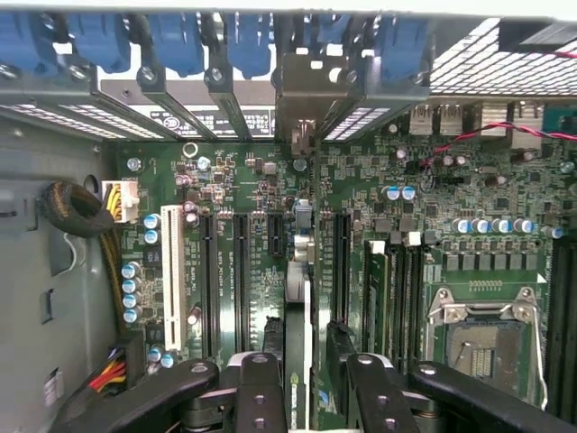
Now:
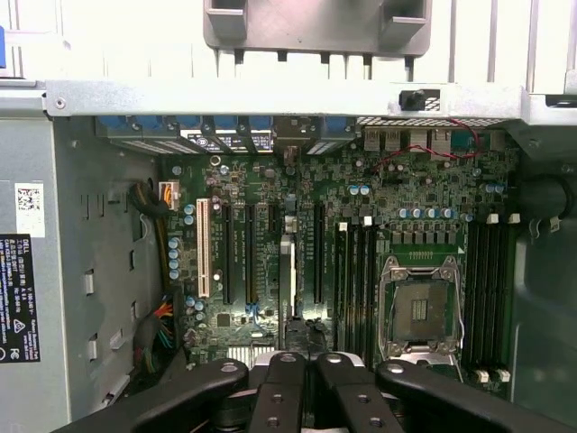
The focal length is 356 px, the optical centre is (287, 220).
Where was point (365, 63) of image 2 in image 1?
hidden
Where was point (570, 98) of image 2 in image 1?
out of view
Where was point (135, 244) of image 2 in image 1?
[57, 280]
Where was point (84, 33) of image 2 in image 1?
out of view
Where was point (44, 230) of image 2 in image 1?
out of view
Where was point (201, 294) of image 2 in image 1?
[169, 346]
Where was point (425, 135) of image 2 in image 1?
[503, 111]
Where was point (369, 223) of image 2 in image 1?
[416, 241]
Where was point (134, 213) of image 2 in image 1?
[51, 230]
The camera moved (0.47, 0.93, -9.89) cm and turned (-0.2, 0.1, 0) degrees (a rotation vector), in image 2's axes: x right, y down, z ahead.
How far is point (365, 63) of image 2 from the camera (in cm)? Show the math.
Match in image 1: hidden, so can't triangulate
Estimated depth ~ 33.1 cm
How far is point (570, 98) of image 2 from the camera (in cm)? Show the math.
Match in image 1: out of view, so can't triangulate
Estimated depth ~ 18.6 cm
